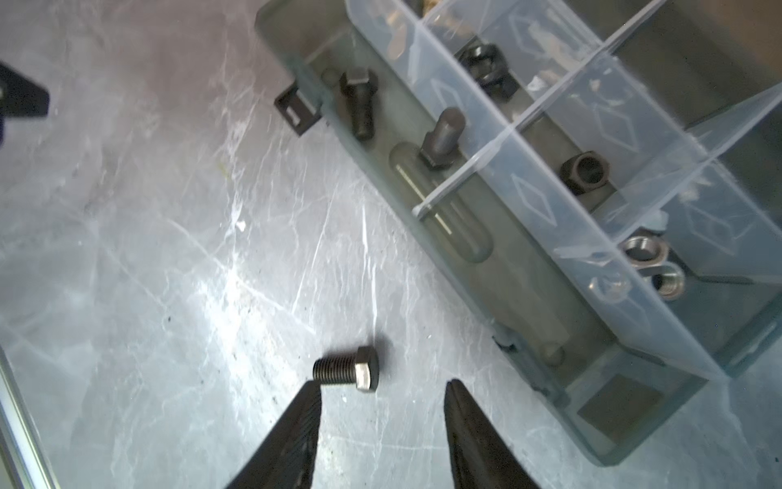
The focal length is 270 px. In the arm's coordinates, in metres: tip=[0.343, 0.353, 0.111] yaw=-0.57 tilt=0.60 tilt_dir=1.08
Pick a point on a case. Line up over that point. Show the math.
Case: pixel (508, 296)
Spot straight below the gripper: (386, 334)
Offset right in the picture ≈ 0.082 m
Offset up in the picture ≈ 0.024 m
Picture right, in the arm's axes = (cos(yaw), sin(yaw)) = (cos(-0.57), sin(-0.57)) = (0.842, -0.540)
Picture up, in the arm's axes = (-sin(yaw), cos(yaw)) = (0.540, 0.842)
Move = offset right × picture right + offset up × picture up = 0.082 × (0.842, -0.540) + 0.024 × (0.540, 0.842) = (0.082, -0.024) m
New position = tip + move = (0.343, 0.353) + (0.082, -0.024) = (0.425, 0.329) m
Length of the move = √(0.082² + (-0.024)²) = 0.085 m
Already lined up (within 0.02 m)? 0.085 ≥ 0.02, so no
